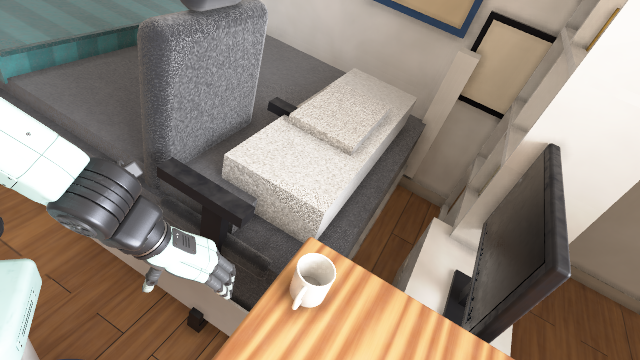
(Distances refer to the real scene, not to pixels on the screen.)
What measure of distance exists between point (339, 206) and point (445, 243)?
0.563 m

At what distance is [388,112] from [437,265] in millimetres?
702

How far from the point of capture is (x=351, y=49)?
7.386 feet

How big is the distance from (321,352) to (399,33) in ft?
5.981

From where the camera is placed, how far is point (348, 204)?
4.675ft

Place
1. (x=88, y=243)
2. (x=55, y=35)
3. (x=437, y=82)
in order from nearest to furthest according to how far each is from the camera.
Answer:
(x=55, y=35) → (x=88, y=243) → (x=437, y=82)

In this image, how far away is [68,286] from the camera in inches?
57.48

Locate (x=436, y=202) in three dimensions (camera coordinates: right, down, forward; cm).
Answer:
(78.6, 15.2, 247.9)

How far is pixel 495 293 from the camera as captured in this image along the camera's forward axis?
3.227 feet

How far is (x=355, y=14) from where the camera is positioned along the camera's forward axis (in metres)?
2.138

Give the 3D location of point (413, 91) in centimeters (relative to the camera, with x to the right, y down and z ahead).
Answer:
(56.0, -53.0, 220.2)

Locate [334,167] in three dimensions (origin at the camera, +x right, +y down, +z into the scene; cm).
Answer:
(5.1, -4.4, 129.2)

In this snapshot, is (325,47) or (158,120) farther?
(325,47)

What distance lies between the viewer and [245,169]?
1.177m

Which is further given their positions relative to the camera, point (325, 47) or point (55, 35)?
point (325, 47)

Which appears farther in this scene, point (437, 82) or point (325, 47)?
point (325, 47)

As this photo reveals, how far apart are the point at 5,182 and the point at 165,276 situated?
112.1 centimetres

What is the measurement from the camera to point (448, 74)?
192.6 cm

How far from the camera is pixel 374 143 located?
58.33 inches

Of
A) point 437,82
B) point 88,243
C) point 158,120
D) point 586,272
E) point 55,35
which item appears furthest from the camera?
point 586,272

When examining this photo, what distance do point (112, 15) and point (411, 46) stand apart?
1538 mm

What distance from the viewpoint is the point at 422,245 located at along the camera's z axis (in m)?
1.554

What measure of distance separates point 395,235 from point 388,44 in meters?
1.116
